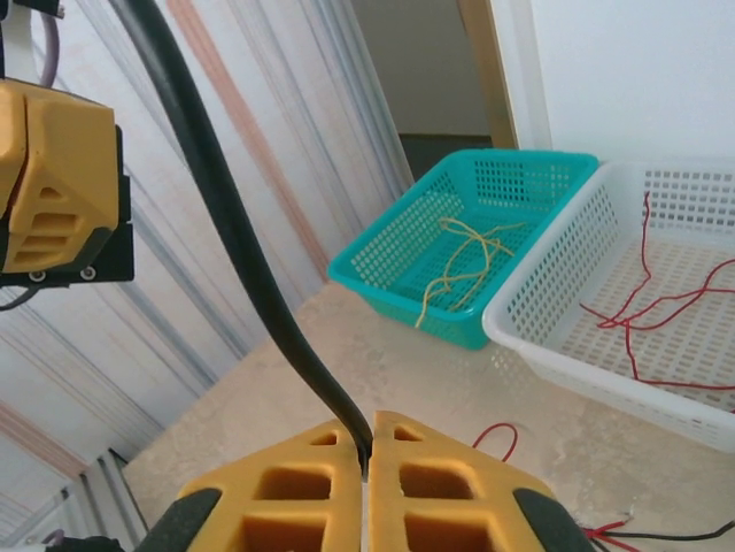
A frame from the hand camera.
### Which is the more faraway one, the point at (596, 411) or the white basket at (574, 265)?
It's the white basket at (574, 265).

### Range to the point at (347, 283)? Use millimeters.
It's about 623 millimeters away.

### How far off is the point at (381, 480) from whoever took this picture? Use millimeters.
Depth: 67 millimeters.

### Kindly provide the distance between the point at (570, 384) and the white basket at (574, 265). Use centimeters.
I get 16.5 centimeters.

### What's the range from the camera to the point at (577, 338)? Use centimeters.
Roughly 53.3 centimeters.

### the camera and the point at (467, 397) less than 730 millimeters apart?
Yep

